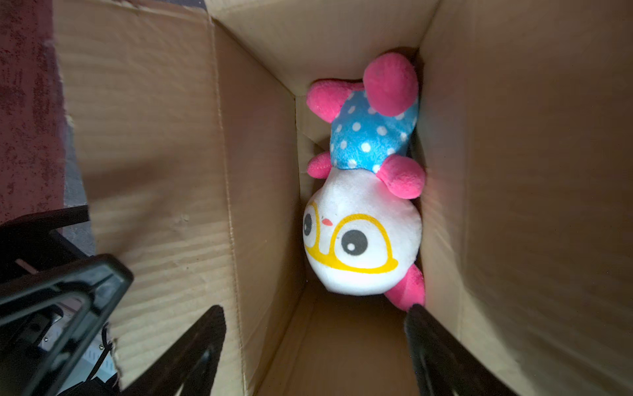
How far is the box at x=171, y=171 from me, looking through this camera? In centimeters, please. -> 11.9
How far is the box at x=171, y=171 away from point x=175, y=242? In centimeters, please. -> 3.6
How far is point x=61, y=238 to point x=205, y=89? In centimeters, please. -> 15.2
The toy at x=359, y=247 — depth? In centimeters, please. -> 18.1
